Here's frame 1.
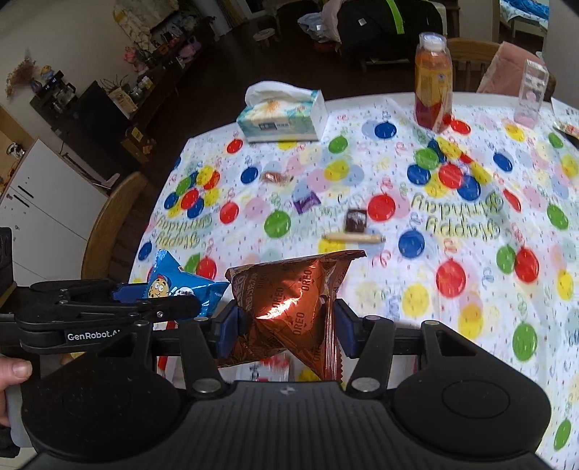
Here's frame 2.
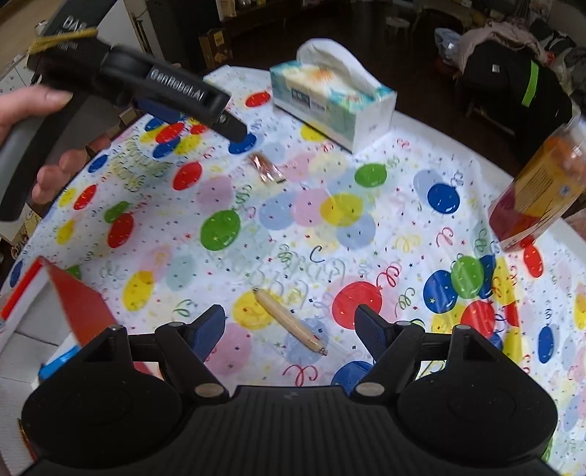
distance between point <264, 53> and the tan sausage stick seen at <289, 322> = 233 cm
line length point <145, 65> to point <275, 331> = 23 cm
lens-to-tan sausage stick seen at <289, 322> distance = 24 cm
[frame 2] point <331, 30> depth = 209 cm
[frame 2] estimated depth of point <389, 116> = 32 cm
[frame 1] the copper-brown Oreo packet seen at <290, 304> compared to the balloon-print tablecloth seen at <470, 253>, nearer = the copper-brown Oreo packet
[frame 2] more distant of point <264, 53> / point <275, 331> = point <264, 53>
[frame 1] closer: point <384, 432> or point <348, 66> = point <384, 432>
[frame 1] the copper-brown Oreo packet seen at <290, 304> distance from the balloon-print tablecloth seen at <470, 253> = 31 cm
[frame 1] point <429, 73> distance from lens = 32 cm
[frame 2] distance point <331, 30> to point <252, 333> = 291 cm
